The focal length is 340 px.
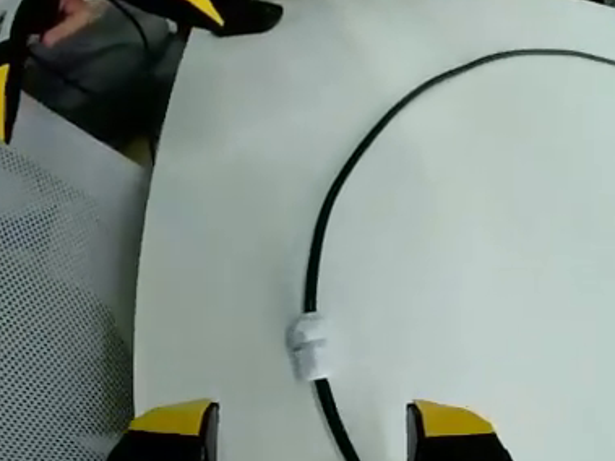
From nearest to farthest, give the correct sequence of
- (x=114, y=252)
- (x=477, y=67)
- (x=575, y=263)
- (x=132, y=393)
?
(x=575, y=263) < (x=132, y=393) < (x=114, y=252) < (x=477, y=67)

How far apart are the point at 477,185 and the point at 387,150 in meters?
0.067

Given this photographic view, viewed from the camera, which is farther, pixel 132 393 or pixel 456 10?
pixel 456 10

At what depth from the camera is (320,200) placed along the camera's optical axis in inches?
8.56

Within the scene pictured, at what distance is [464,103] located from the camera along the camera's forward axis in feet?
0.812

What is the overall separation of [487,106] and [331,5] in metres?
0.259

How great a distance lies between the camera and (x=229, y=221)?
22.0cm

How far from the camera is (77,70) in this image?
45.5 cm

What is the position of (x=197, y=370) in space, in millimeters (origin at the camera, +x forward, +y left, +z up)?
(171, 60, -77)

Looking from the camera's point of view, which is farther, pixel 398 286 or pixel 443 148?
pixel 443 148

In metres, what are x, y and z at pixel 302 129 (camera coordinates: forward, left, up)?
(0.255, 0.003, 0.077)

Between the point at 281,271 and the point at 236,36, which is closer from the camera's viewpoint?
the point at 281,271

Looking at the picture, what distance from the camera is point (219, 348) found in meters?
0.177

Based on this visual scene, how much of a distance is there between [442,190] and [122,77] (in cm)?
59.8

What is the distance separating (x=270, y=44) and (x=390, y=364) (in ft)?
1.104

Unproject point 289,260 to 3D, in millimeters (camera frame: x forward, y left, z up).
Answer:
(199, 10, -17)

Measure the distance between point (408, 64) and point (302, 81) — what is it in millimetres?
100

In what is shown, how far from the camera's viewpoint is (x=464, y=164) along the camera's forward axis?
0.707 ft

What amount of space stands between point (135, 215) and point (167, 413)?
0.216m

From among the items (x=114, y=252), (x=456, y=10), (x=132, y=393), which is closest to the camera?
(x=132, y=393)

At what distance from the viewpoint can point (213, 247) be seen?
0.211 m

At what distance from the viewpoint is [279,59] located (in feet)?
1.039

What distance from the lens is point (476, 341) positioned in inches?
6.16
